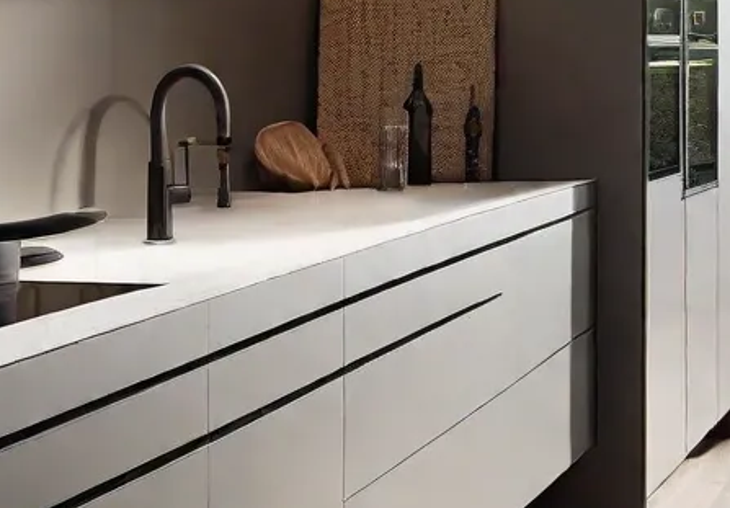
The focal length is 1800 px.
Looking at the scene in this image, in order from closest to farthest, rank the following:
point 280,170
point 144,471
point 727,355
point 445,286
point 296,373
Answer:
point 144,471 < point 296,373 < point 445,286 < point 280,170 < point 727,355

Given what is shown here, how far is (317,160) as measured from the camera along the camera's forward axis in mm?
4429

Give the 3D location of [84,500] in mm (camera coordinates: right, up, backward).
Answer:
(-340, -299, -2162)

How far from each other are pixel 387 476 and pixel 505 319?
0.74m

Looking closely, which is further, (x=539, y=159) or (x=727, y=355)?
(x=727, y=355)

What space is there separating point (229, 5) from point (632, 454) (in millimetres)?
1556

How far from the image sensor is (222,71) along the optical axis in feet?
13.8

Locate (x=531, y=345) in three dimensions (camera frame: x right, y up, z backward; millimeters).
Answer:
(376, -208, -4138)

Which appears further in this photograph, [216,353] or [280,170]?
[280,170]

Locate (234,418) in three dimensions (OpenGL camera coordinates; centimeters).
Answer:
(-19, -24, -259)

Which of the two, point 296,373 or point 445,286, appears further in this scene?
point 445,286

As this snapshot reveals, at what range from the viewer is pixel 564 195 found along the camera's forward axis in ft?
14.2

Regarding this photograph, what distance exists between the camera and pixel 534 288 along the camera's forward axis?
413cm

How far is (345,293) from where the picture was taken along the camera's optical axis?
119 inches

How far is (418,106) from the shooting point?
14.9 ft

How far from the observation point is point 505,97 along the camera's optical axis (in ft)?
15.2

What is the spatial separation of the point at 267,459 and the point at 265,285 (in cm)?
27

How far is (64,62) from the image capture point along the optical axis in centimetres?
346

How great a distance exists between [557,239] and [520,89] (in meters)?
0.51

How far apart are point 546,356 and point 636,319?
503mm

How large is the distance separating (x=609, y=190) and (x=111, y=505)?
8.56 ft

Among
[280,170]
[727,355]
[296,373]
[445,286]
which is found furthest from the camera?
[727,355]

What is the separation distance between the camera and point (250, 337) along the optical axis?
2.63 meters
